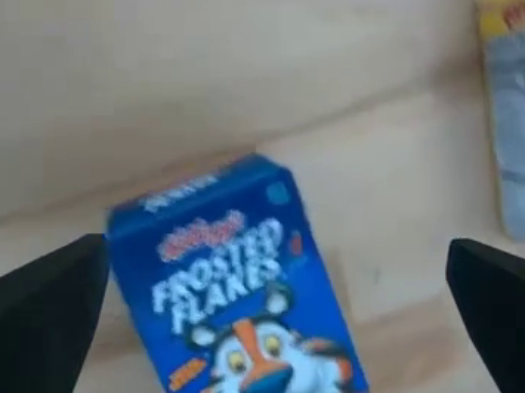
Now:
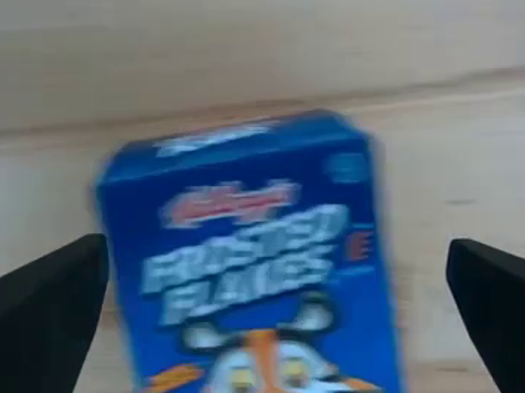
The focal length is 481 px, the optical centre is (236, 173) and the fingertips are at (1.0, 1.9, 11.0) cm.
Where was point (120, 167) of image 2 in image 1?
[118, 225]
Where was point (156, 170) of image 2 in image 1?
[146, 222]
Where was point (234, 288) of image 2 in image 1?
[218, 295]
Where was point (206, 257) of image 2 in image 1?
[193, 277]
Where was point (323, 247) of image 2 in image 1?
[272, 252]
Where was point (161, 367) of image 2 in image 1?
[177, 365]
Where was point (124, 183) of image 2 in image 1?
[127, 236]
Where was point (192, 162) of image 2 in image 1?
[171, 212]
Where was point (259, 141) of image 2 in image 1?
[214, 187]
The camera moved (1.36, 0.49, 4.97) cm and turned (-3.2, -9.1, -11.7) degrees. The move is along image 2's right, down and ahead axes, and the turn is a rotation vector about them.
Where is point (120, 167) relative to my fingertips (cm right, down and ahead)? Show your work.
Same point in image 1: (118, 225)
Lens distortion: small
Without the rotation = (118, 225) rotated by (3.2, 9.1, 11.7) degrees = (191, 180)
Disparity in x = 191 - 120 = 71 px
Pixels from centre = 191 - 236 = -45 px
Depth = (focal length * move right - pixels from centre * move ahead) / disparity = (481 * 1.36 - (-45) * 4.97) / 71 = (654.16 - (-223.65)) / 71 = 877.81 / 71 = 12.4 cm
Right of the camera = (x - centre x) * depth / focal length = (120 - 236) * 12.4 / 481 = -3.0 cm
Down from the camera = (y - centre y) * depth / focal length = (167 - 173) * 12.4 / 481 = -0.2 cm
Offset = (right, down, depth) - fingertips = (-3.0, -0.2, 12.4) - (1.0, 1.9, 11.0) = (-4.0, -2.1, 1.4) cm
Between the fingers? no
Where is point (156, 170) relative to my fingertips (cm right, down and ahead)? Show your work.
Same point in image 1: (146, 222)
Lens distortion: small
Without the rotation = (146, 222) rotated by (3.2, 9.1, 11.7) degrees = (218, 183)
Disparity in x = 218 - 156 = 62 px
Pixels from centre = 218 - 236 = -18 px
Depth = (focal length * move right - pixels from centre * move ahead) / disparity = (481 * 1.36 - (-18) * 4.97) / 62 = (654.16 - (-89.46)) / 62 = 743.62 / 62 = 12.0 cm
Right of the camera = (x - centre x) * depth / focal length = (156 - 236) * 12.0 / 481 = -2.0 cm
Down from the camera = (y - centre y) * depth / focal length = (170 - 173) * 12.0 / 481 = -0.1 cm
Offset = (right, down, depth) - fingertips = (-2.0, -0.1, 12.0) - (1.0, 1.9, 11.0) = (-3.0, -2.0, 1.0) cm
Between the fingers? no
